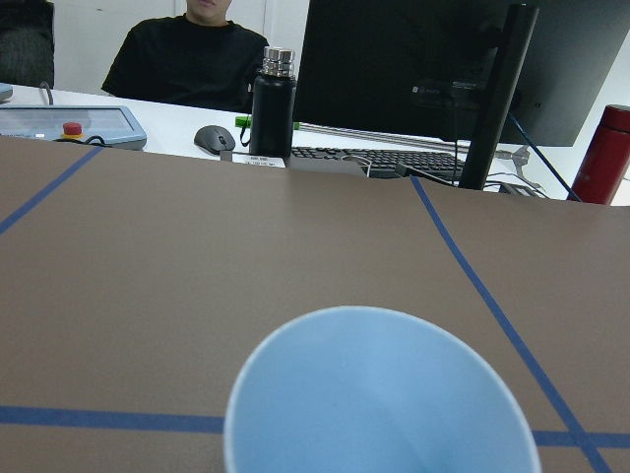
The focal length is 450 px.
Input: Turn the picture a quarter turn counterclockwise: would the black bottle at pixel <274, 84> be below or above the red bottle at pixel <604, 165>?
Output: below
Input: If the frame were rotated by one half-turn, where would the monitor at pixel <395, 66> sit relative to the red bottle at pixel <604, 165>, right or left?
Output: right
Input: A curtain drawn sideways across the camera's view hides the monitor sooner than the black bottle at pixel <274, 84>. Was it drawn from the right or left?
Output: right
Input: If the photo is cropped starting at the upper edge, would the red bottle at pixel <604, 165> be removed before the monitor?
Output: no
